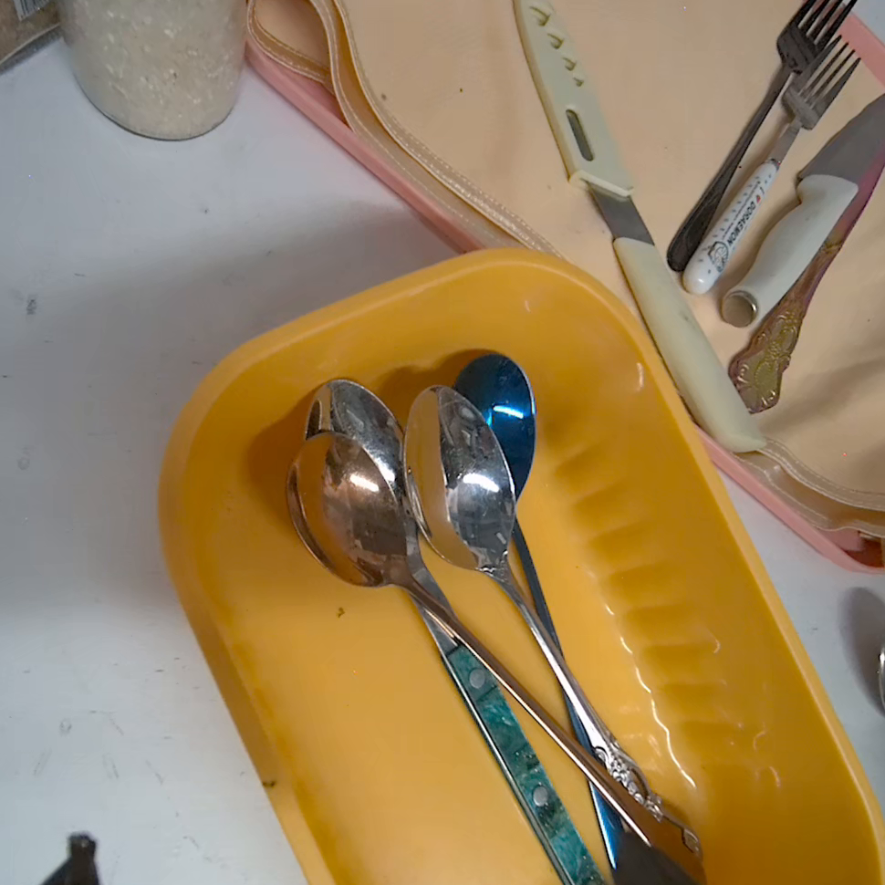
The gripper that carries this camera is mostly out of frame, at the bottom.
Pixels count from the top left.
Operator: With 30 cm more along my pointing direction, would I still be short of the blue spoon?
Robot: no
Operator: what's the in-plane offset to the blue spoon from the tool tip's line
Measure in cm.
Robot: right 4.9 cm, then up 3.2 cm
